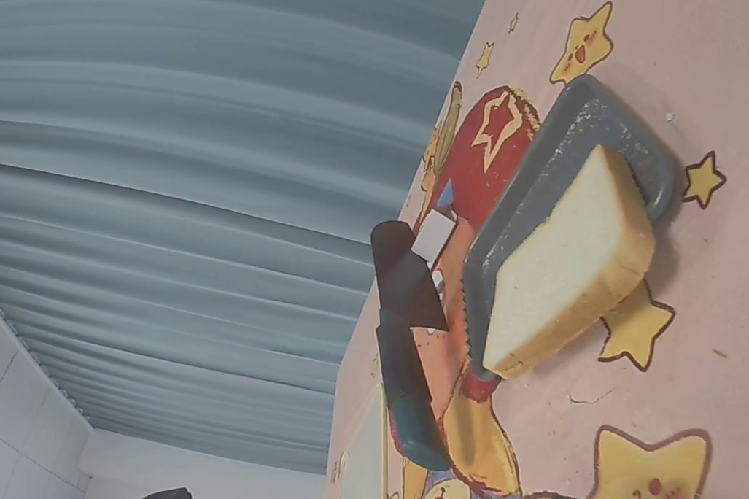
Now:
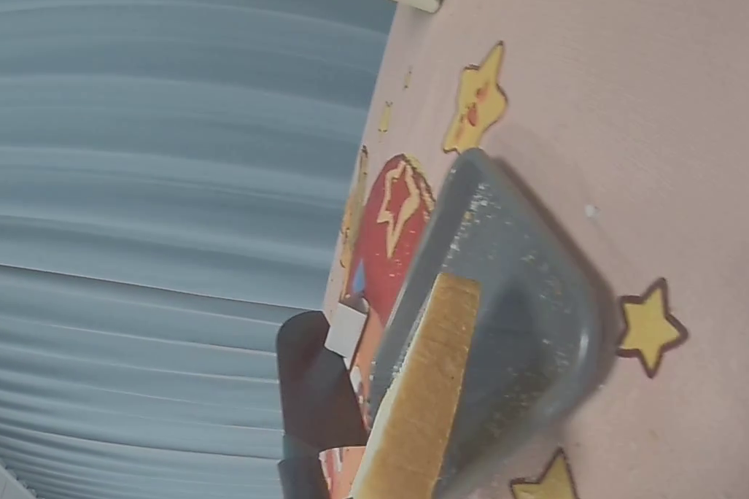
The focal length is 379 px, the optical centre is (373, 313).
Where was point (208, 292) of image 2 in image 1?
[270, 216]
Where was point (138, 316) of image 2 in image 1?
[199, 235]
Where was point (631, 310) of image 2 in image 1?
[693, 173]
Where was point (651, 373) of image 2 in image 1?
[704, 206]
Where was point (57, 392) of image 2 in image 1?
[109, 303]
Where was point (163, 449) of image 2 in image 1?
[203, 368]
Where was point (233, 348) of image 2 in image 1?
[283, 273]
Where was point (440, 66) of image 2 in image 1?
[549, 15]
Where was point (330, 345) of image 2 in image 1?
[415, 249]
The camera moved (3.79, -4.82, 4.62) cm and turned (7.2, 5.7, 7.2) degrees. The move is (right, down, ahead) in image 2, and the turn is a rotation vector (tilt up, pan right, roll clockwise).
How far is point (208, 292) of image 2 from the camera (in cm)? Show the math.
Match in image 1: (270, 216)
Lens distortion: too large to triangulate
Estimated depth ≈ 112.0 cm
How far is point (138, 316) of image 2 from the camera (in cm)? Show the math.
Match in image 1: (199, 235)
Lens distortion: too large to triangulate
Estimated depth ≈ 117.9 cm
